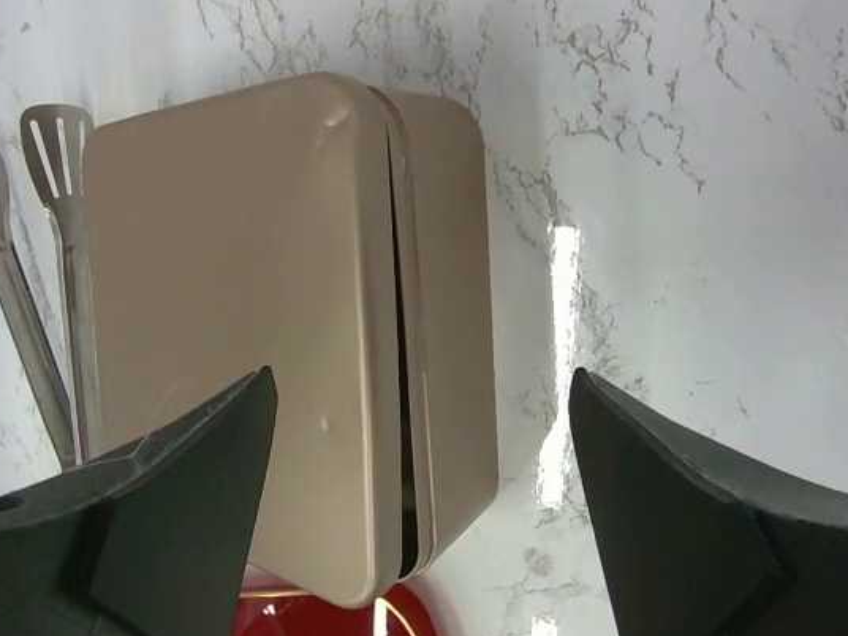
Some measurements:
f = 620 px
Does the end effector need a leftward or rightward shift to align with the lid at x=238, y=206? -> Going by the photo, left.
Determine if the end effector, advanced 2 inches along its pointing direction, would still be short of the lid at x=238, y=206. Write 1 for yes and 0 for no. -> 1
